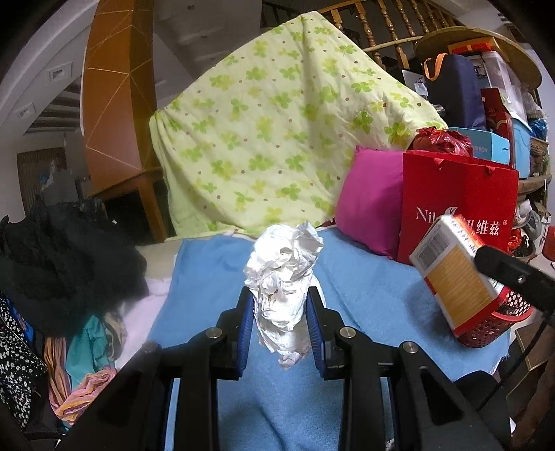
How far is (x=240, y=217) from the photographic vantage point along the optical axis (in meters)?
1.011

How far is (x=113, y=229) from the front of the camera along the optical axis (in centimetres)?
80.1

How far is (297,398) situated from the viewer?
0.926ft

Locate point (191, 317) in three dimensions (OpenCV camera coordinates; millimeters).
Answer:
(-234, 218, 521)

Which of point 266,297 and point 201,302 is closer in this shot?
point 266,297

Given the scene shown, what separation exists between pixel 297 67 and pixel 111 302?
4.672ft

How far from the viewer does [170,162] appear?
1002 millimetres

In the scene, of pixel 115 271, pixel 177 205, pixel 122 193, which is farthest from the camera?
pixel 177 205

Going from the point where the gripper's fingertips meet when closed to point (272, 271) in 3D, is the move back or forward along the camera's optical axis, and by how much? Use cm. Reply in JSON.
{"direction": "back", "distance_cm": 2.9}

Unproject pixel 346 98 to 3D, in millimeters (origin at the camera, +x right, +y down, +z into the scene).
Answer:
(309, -619, 764)

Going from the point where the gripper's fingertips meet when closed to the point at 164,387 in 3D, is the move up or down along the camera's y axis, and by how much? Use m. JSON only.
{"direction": "down", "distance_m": 0.019}

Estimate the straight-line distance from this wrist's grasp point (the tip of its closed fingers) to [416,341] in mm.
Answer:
379

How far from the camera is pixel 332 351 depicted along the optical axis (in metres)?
0.072

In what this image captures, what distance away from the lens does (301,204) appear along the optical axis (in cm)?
106.8

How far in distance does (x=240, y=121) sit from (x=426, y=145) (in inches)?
35.79

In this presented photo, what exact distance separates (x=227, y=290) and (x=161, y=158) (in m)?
0.874

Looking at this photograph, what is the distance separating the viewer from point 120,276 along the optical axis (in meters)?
0.503

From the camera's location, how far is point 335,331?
81mm

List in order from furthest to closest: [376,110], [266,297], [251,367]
[376,110]
[251,367]
[266,297]

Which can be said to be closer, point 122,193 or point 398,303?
point 398,303

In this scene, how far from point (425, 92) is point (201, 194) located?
1345 millimetres

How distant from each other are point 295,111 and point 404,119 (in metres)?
0.613

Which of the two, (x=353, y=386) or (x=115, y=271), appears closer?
(x=353, y=386)

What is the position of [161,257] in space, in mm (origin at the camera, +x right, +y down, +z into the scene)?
(-497, 84, 819)

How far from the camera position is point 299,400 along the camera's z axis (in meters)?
0.276

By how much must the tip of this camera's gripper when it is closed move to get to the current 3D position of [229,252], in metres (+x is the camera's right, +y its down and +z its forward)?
(-0.180, 0.020, 0.660)

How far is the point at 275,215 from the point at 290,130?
482 mm
